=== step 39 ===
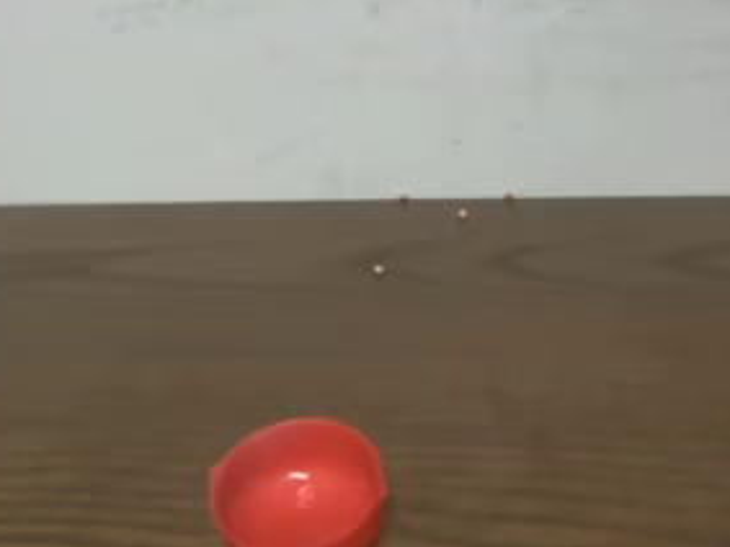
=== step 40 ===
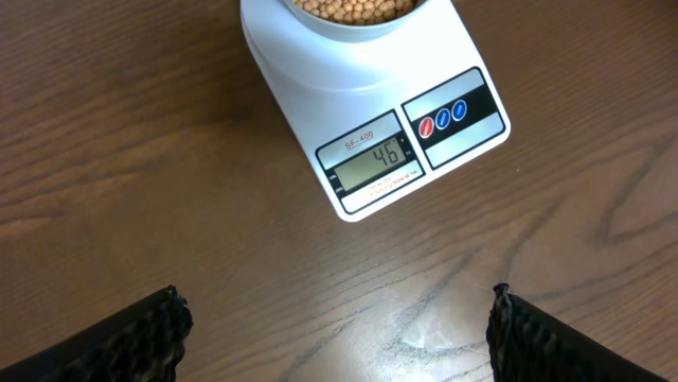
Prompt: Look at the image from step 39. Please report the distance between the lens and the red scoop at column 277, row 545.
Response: It's roughly 12.0 inches from the lens.

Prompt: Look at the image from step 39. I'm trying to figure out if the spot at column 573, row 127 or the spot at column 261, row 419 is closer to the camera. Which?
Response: Should be the spot at column 261, row 419.

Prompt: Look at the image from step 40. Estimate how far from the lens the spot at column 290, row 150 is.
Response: Its depth is about 10.7 inches.

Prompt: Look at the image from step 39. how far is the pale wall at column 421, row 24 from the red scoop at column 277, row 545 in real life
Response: About 14.8 inches, straight-line.

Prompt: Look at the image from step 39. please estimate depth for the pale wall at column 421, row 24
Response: That's 22.2 inches.

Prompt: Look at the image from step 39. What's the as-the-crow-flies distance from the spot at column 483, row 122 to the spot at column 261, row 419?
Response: About 11.6 inches apart.

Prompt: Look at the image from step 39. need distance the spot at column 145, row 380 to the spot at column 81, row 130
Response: I get 10.2 inches.

